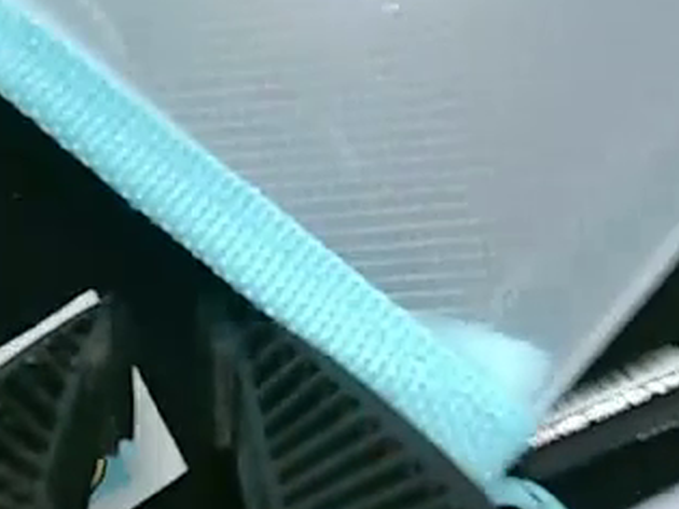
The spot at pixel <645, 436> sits 15.3 cm from the camera.
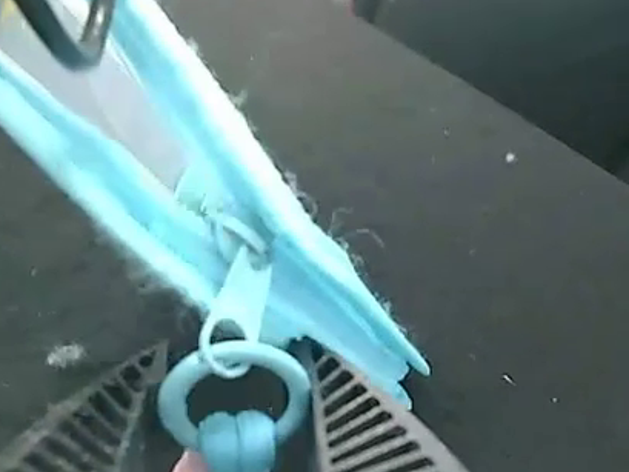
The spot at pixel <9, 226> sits 30.5 cm from the camera.
